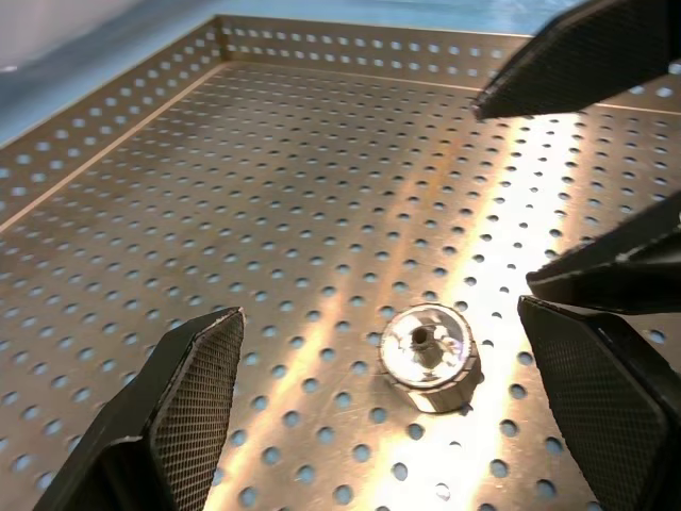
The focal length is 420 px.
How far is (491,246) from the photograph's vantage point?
0.22 m

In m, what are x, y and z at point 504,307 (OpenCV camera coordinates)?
(0.076, 0.022, 0.194)

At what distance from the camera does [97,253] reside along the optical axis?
0.815 ft

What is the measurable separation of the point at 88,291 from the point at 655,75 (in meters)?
0.26

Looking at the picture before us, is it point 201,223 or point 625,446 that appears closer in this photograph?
point 625,446

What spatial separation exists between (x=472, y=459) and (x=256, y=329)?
4.28 inches

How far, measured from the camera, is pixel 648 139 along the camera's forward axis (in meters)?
0.26

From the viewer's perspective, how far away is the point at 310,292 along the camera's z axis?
0.694 feet

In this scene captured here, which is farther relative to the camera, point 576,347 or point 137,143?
point 137,143

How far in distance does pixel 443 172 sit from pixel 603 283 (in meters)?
0.19

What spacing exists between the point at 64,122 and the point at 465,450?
0.33 meters

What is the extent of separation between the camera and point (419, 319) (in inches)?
6.51

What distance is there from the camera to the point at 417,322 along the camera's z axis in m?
0.16

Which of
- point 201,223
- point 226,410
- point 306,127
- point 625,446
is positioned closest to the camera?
point 625,446

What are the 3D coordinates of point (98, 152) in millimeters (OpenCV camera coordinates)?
(-185, -81, 316)

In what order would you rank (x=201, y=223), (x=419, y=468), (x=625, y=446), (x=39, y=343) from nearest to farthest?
(x=625, y=446) → (x=419, y=468) → (x=39, y=343) → (x=201, y=223)

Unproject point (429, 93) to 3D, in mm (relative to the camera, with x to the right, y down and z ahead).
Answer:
(69, -130, 326)

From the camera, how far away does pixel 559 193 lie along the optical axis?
0.24 m

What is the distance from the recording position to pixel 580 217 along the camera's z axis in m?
0.22

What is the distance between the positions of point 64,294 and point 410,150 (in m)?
0.22

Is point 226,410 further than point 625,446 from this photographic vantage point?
Yes

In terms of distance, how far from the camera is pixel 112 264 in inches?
9.50

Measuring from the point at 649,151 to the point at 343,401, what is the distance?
23.9cm
